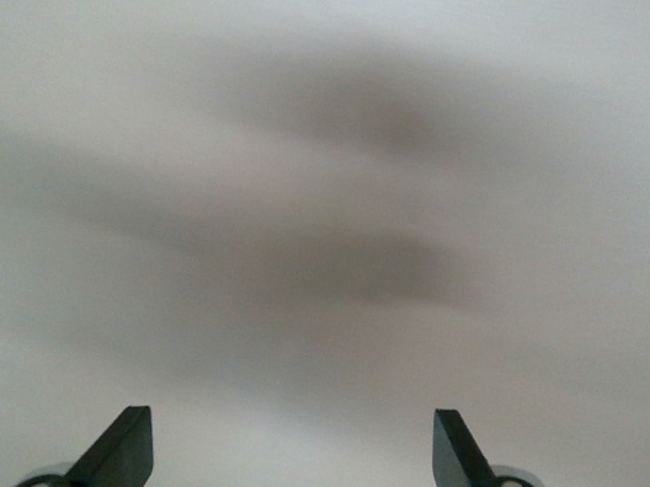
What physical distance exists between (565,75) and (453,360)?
6.49 inches

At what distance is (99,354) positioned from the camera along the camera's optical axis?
30.8 cm

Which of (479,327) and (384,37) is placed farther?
(479,327)

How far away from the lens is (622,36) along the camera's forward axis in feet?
0.648

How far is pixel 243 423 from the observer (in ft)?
1.059

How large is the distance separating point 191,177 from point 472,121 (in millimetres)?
142

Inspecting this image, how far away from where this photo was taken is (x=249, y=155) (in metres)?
0.238

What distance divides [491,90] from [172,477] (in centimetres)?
34.0

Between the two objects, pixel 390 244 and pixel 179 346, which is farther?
pixel 179 346

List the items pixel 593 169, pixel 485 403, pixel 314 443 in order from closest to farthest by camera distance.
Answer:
pixel 593 169
pixel 485 403
pixel 314 443

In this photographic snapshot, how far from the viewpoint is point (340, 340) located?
284mm

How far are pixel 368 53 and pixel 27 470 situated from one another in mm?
396

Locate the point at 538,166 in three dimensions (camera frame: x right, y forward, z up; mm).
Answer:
(102, 226, 37)

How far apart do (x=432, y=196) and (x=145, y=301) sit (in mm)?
178

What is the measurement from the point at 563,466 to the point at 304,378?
0.181 m

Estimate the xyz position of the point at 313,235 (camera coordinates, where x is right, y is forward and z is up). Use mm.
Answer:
(-6, 255, 4)

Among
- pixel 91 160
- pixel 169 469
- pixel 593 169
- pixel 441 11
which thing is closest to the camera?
pixel 441 11

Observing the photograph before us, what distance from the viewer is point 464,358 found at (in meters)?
0.281

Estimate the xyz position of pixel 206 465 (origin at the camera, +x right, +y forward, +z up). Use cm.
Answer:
(-8.6, 34.6, -16.1)

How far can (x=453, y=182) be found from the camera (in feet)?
0.768

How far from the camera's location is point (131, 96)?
0.230m

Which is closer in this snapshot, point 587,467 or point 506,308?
point 506,308

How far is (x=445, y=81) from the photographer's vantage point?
21.3cm
